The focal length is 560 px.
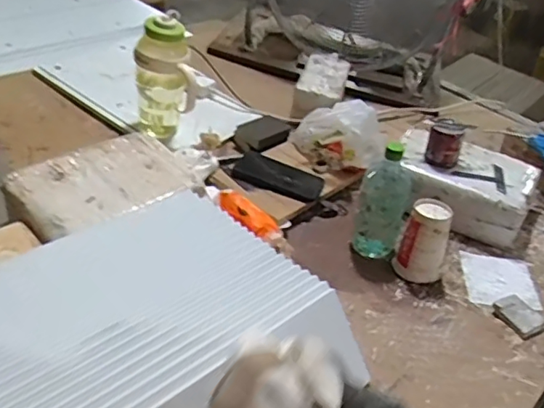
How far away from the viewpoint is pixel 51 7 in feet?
6.343

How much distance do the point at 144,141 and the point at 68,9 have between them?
1.190 m

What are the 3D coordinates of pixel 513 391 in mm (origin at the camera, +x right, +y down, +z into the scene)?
(329, 255, 743)

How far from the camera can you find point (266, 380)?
20.05 inches

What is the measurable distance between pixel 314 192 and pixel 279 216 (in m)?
0.084

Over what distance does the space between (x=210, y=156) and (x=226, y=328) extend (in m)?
0.453

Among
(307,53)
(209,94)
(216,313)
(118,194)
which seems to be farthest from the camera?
(307,53)

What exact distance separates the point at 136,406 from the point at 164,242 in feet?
0.877

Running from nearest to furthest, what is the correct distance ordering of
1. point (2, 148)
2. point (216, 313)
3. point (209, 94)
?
point (216, 313)
point (2, 148)
point (209, 94)

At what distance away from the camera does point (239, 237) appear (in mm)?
821

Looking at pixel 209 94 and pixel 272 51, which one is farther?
pixel 272 51

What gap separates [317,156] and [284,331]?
0.491m

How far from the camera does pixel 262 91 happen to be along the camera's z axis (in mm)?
1461

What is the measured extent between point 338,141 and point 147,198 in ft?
1.349

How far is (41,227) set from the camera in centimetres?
82.1

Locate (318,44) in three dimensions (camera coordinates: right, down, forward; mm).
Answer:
(124, -425, 1484)

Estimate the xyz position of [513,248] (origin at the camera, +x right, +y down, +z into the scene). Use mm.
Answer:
(442, 82, 1003)

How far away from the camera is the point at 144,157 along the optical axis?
954mm

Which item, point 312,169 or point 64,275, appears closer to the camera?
point 64,275

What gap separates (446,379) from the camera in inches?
29.73

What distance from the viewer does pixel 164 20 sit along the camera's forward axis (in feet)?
3.415

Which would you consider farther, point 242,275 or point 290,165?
point 290,165

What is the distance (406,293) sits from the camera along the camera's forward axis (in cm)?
89.5
